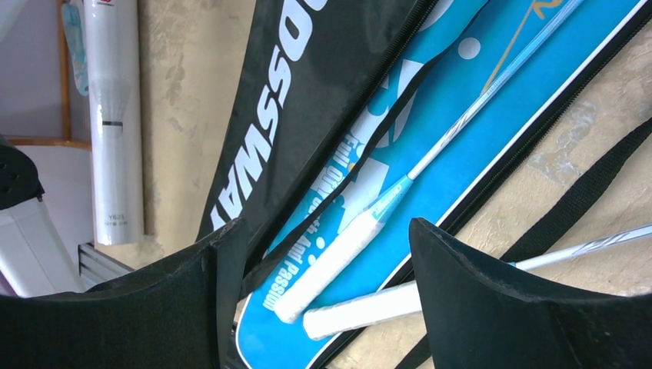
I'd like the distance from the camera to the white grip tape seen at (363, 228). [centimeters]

29.4

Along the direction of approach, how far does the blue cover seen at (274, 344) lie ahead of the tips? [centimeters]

1.9

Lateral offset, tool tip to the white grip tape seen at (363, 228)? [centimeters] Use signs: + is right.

2.9

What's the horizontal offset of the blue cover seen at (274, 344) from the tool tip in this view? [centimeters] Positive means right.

-6.4

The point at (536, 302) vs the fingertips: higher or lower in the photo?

lower

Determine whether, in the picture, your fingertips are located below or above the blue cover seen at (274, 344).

above

